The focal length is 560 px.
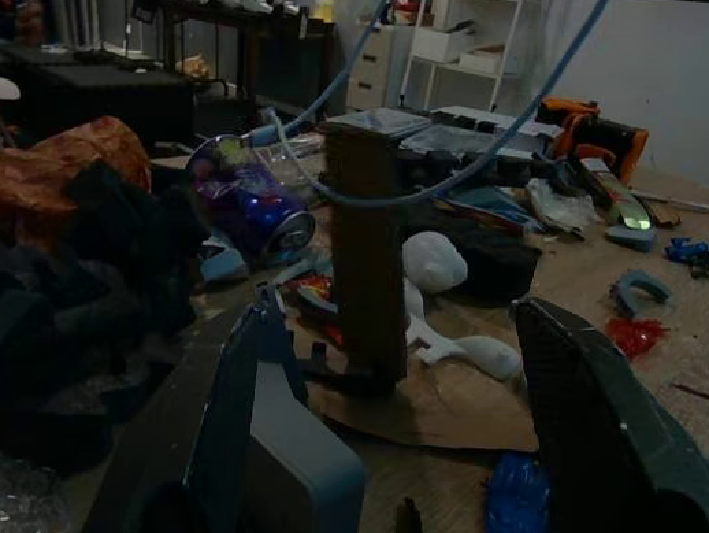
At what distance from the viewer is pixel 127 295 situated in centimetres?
28.2

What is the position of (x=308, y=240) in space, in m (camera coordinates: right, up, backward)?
(-0.038, 0.022, -0.460)

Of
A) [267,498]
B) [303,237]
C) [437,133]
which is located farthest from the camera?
[437,133]

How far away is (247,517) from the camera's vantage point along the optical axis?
23.1 centimetres

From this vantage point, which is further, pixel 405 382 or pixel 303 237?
pixel 303 237

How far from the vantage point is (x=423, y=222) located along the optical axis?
1.565ft

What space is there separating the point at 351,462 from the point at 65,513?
105mm

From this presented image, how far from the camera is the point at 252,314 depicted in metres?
0.102

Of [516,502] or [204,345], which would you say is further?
[516,502]

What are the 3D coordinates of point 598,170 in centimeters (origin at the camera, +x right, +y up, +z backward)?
(31.5, 12.4, -71.0)

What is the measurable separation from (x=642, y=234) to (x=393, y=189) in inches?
17.17

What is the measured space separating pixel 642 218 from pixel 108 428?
582mm

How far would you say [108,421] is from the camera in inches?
9.03

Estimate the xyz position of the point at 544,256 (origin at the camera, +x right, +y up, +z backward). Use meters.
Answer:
(0.184, 0.010, -0.537)

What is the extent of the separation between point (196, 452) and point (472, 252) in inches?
14.97

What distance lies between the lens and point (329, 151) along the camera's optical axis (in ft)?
0.877

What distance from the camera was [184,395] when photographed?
78 millimetres

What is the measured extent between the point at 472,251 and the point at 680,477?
14.58 inches

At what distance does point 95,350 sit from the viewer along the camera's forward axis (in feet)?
0.848

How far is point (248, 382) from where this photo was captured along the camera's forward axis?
9.7 cm

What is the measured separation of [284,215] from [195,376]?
345 mm

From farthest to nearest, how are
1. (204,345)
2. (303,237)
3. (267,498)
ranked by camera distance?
(303,237) > (267,498) > (204,345)

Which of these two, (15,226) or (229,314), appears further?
(15,226)
